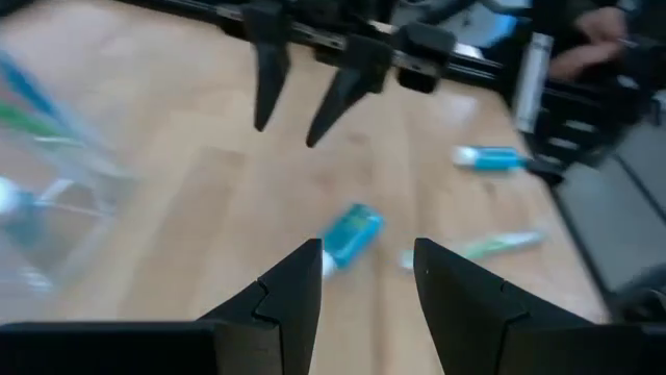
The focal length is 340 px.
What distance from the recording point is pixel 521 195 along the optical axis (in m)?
0.415

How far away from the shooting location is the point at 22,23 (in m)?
0.435

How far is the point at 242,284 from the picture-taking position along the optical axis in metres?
0.265

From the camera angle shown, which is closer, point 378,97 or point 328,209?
point 328,209

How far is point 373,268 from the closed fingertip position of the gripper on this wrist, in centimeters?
19.8

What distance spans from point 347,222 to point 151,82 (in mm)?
305

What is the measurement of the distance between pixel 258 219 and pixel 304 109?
186mm

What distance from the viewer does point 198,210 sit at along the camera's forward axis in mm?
302

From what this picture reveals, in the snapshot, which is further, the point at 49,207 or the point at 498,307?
the point at 49,207

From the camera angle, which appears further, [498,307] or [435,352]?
[435,352]

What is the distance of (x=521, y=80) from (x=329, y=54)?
0.424 m

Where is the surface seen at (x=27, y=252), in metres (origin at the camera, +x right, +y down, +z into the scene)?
(-0.228, 0.046, 0.247)

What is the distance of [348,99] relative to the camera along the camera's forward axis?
0.231 m

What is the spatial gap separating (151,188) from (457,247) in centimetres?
29.8

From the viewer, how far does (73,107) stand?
35.4 cm

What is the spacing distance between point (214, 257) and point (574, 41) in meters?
0.644

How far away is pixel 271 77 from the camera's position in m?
0.228

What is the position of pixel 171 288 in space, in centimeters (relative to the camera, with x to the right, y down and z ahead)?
(-12.4, 7.3, 25.2)

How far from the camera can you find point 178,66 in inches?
17.50

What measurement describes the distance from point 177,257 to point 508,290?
0.259 m

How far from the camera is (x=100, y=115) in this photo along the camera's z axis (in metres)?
0.356

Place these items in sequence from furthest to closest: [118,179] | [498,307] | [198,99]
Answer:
1. [198,99]
2. [118,179]
3. [498,307]

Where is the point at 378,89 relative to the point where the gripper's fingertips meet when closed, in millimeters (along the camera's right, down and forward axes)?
(21, -94, 140)

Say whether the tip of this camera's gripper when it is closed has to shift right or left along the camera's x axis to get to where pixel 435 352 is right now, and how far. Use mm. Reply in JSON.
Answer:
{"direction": "right", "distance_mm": 67}

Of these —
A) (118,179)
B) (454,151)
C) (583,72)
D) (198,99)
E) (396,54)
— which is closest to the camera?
(396,54)

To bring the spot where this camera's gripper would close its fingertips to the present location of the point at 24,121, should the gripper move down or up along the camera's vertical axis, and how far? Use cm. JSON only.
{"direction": "up", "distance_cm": 6.4}

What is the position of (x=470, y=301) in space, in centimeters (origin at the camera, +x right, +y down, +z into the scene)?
(2.8, 2.3, 6.9)
